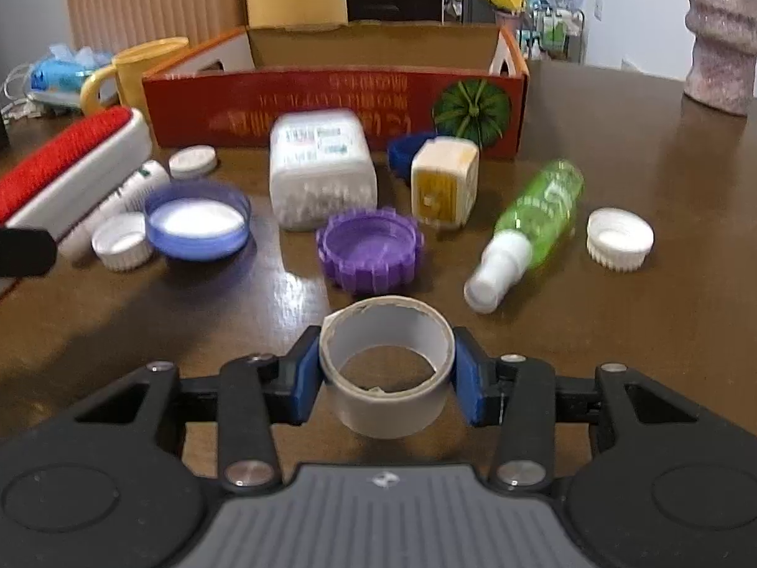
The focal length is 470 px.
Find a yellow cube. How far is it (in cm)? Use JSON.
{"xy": [443, 181], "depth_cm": 25.8}
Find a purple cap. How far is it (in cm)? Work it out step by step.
Position in the image: (371, 249)
Edge pixels: (318, 257), (423, 248)
Size in the image = √((423 - 318)² + (257 - 248)²) = 105 px
Real size ≈ 5.1 cm
Depth = focal length × real size / size in the image = 470 × 5.1 / 105 = 22.8 cm
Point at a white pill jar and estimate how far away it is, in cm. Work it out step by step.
Position in the image: (321, 168)
Edge pixels: (269, 176), (372, 163)
Size in the image = √((372 - 269)² + (176 - 163)²) = 104 px
Real size ≈ 6.1 cm
Depth = focal length × real size / size in the image = 470 × 6.1 / 104 = 27.6 cm
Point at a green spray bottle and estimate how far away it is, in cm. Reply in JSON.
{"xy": [536, 224], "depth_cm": 23.3}
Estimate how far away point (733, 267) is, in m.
0.234
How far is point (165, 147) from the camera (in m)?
0.391
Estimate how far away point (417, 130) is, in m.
0.345
